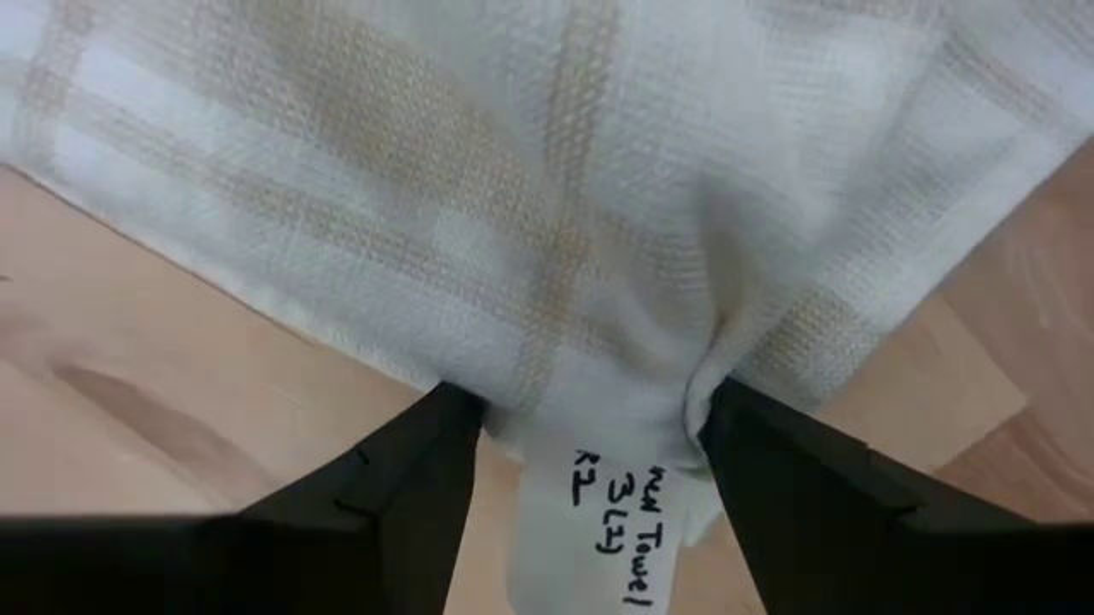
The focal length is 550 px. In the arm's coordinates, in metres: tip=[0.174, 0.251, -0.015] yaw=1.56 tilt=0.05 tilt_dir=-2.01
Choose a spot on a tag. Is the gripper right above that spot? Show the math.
Tag: pixel (602, 506)
Going straight down, the gripper lands at: (594, 400)
Error right in the image ≈ 0.002 m
Error up in the image ≈ -0.022 m
Image right, in the arm's axes = (cos(yaw), sin(yaw)) = (cos(1.56), sin(1.56)) = (0.011, 1.000)
Image up, in the arm's axes = (-sin(yaw), cos(yaw)) = (-1.000, 0.011)
Move = error right × image right + error up × image up = 0.002 × (0.011, 1.000) + (-0.022) × (-1.000, 0.011) = (0.022, 0.002) m
Target = tip + move = (0.174, 0.251) + (0.022, 0.002) = (0.196, 0.253) m
Distance to move = √(0.022² + 0.002²) = 0.022 m
Lined up (within 0.02 m)? 0.022 ≥ 0.02, so no
